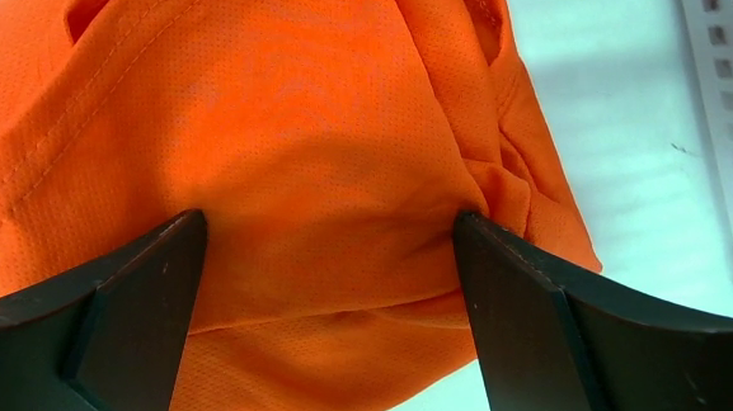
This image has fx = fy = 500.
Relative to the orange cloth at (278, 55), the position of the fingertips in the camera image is lower.
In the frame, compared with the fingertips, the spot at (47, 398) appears lower.
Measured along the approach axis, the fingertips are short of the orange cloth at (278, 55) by 27 mm.
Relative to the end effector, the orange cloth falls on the left.
